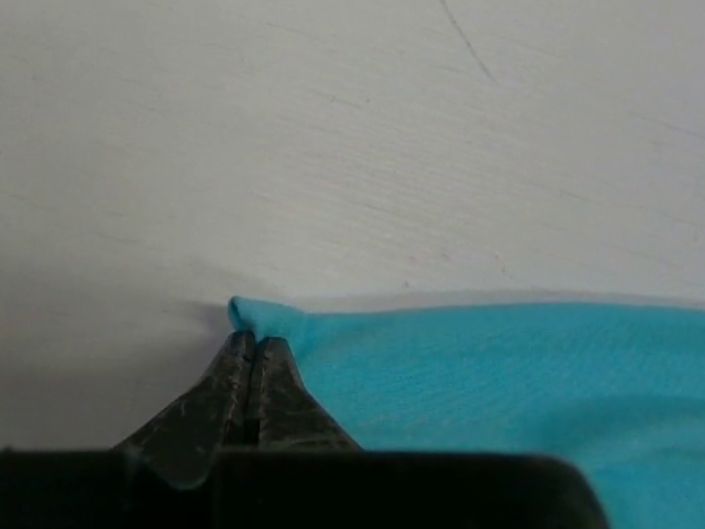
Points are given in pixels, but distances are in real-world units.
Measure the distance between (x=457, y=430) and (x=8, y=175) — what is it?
0.140 meters

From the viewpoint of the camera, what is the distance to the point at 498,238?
19.9cm

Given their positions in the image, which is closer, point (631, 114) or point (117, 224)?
point (117, 224)

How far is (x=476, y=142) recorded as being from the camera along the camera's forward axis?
7.98 inches

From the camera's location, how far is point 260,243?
0.571 feet

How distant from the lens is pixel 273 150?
18.1 cm

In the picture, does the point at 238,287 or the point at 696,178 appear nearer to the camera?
the point at 238,287

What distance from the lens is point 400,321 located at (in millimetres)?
178

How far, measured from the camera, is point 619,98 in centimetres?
22.4

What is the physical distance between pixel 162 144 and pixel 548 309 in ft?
0.407

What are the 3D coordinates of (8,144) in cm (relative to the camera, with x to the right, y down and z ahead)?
(-9.2, -3.3, 15.7)

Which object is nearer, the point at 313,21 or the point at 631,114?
the point at 313,21

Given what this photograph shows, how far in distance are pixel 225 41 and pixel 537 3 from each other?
0.110 m

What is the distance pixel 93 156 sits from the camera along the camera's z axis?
0.537ft

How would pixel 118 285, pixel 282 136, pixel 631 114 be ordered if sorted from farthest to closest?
pixel 631 114 → pixel 282 136 → pixel 118 285

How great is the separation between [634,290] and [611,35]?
90 mm

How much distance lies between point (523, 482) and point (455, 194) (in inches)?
6.59

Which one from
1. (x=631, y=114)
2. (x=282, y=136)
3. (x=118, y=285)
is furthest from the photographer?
(x=631, y=114)

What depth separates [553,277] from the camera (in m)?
0.202

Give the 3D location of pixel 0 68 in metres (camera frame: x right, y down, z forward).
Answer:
(-0.096, -0.054, 0.160)

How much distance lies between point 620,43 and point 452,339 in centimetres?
12.8

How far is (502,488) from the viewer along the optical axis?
0.034 meters

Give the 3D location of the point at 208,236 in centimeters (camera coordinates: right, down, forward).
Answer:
(-4.0, -0.8, 17.0)
